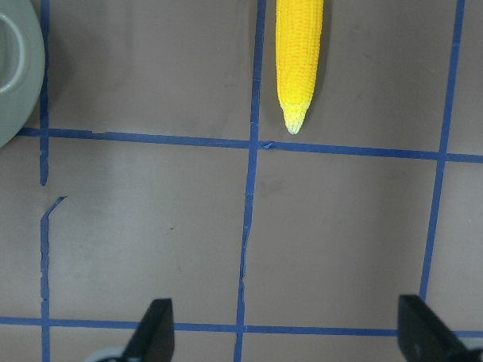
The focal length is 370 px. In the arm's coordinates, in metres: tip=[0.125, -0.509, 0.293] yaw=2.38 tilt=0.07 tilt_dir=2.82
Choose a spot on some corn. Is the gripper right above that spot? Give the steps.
Corn: at (299, 16)
Where the gripper would land: (252, 202)
Offset right in the image ~ 0.051 m
Offset up in the image ~ 0.202 m
Image right, in the arm's axes = (cos(yaw), sin(yaw)) = (cos(2.38), sin(2.38)) = (-0.724, 0.690)
Image up, in the arm's axes = (-sin(yaw), cos(yaw)) = (-0.690, -0.724)
Move = offset right * image right + offset up * image up = 0.051 * (-0.724, 0.690) + 0.202 * (-0.690, -0.724) = (-0.176, -0.111) m
Target = tip + move = (0.125, -0.509) + (-0.176, -0.111) = (-0.051, -0.620) m
Distance to move = sqrt((-0.176)**2 + (-0.111)**2) = 0.208 m
Lined up (within 0.02 m)? 0.208 >= 0.02, so no
